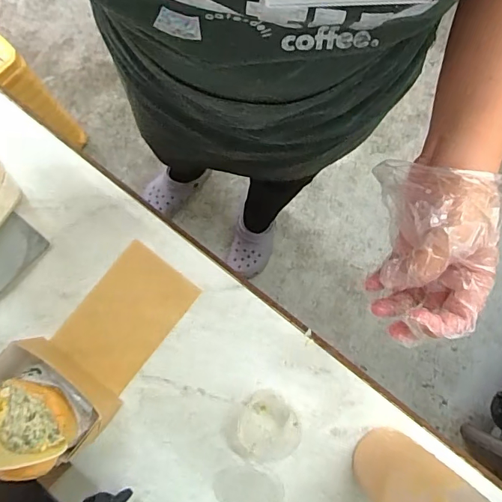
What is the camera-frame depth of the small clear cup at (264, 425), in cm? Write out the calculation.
Edge pixels: (267, 389), (267, 461)
Actual span parallel to the image plane ~ 7.4 cm
Span in pixels = 461 - 389 = 72 px
Focal length ~ 430 px
Depth = focal length * actual span / span in pixels = 430 * 7.4 / 72 = 44.2 cm
